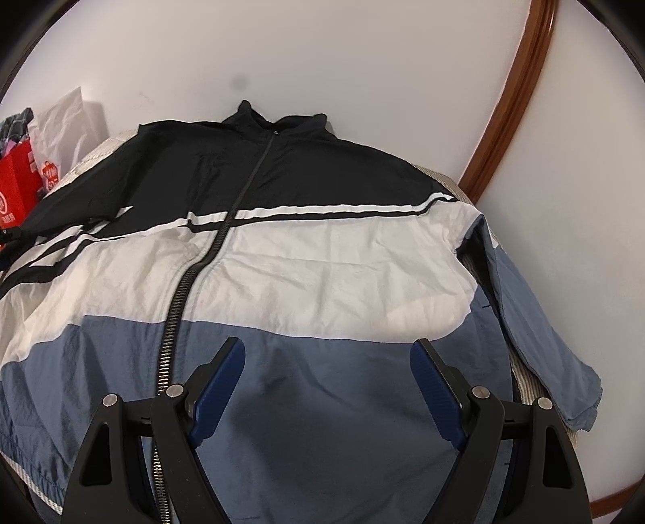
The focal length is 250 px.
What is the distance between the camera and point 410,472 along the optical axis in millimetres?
120

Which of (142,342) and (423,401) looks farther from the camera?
(423,401)

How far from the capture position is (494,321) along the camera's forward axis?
0.665 feet

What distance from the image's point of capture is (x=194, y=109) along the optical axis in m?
0.410

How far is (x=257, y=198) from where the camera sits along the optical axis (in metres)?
0.293

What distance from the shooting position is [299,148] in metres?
0.411

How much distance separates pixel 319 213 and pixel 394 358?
0.197m

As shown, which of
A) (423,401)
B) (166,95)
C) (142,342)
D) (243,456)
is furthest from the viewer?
(166,95)

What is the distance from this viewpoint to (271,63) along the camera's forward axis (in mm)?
362

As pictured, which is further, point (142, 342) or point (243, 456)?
point (142, 342)

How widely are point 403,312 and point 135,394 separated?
0.214 metres

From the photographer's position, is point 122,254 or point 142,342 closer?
point 142,342

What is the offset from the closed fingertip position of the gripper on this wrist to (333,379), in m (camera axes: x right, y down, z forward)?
(0.004, 0.031, 0.019)

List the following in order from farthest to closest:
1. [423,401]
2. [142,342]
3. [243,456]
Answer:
[423,401] → [142,342] → [243,456]

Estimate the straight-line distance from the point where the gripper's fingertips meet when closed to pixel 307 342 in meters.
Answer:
0.034

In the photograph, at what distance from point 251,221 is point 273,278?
0.105 m

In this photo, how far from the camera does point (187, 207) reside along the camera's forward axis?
250 millimetres

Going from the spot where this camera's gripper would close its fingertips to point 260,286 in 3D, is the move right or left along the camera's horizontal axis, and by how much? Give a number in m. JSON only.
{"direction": "left", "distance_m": 0.049}

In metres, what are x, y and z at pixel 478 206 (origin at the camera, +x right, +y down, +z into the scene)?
(0.417, -0.183, 0.567)

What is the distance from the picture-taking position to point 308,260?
0.235 meters

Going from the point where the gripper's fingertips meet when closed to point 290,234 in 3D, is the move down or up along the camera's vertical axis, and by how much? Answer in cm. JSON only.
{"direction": "up", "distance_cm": 7.8}

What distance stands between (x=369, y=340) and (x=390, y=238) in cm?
16.0

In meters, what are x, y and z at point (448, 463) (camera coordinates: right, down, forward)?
(0.094, 0.145, 0.131)

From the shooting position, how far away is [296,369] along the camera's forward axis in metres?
0.145

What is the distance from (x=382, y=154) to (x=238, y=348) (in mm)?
482

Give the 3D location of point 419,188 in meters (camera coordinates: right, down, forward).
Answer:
(0.169, -0.154, 0.405)

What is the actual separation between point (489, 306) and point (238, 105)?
22.76 inches
